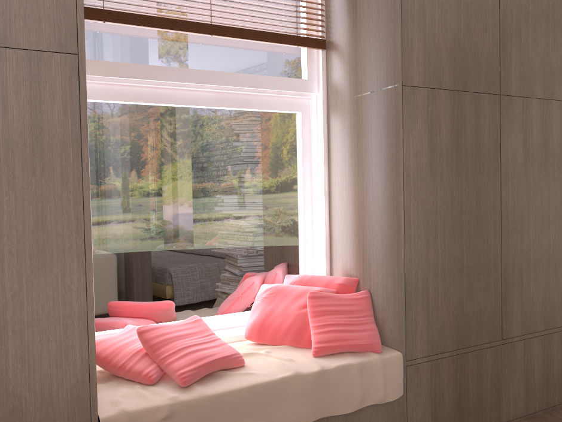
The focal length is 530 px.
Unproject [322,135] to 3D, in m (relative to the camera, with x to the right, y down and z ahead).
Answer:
(0.24, -0.43, 3.03)

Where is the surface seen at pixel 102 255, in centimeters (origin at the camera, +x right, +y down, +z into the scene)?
(-87, 22, 257)

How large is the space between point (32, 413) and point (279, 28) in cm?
222

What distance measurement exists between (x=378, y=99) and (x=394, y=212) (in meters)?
0.57

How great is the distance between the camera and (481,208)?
2.80 meters

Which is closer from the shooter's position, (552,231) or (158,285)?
(158,285)

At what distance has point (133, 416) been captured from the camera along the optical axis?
1.92 metres

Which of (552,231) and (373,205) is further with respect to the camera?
(552,231)

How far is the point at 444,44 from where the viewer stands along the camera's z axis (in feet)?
8.68

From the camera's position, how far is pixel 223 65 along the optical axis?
2785 mm

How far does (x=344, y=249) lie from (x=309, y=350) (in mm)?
625

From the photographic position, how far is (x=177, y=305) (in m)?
2.76

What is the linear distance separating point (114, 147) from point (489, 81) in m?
1.96

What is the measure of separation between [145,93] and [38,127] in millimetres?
931

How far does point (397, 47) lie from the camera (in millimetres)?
2506

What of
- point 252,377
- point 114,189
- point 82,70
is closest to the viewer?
point 82,70

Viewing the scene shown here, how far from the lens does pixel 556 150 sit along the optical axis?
308 centimetres

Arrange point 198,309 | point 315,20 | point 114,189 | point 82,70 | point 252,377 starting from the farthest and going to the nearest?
point 315,20 → point 198,309 → point 114,189 → point 252,377 → point 82,70

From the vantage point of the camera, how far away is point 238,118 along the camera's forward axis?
290 centimetres

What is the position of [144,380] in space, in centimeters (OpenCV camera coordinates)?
(-55, 69, 215)

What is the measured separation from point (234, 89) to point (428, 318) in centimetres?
154

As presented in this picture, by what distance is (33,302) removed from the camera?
177 cm
